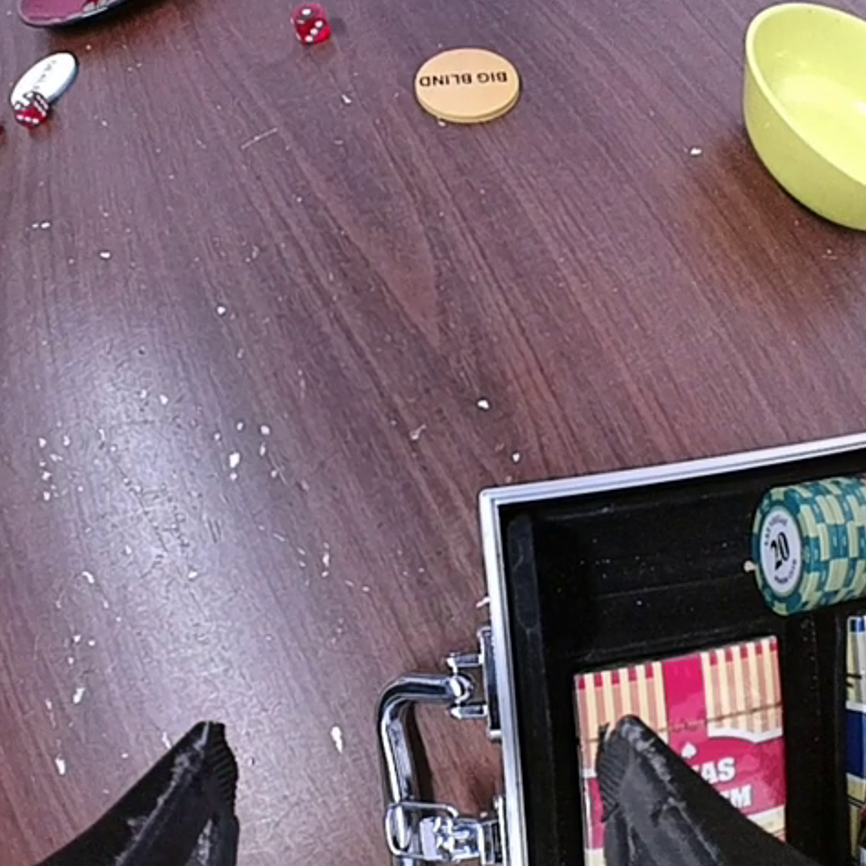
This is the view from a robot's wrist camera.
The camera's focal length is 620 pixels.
For the TCP to aim directly at the lime-green bowl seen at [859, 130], the required in-plane correction is 21.1cm right and 12.7cm up.
The red die seen at [311, 21] lies to the gripper's left.
Only counting the approach direction, the lime-green bowl is forward of the fingertip plane by 19.1cm.
In the gripper frame, the vertical correction needed to align with the red die seen at [311, 21] is 16.7cm up.
